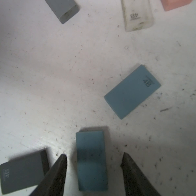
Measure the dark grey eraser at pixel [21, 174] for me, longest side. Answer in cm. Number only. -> 4.6
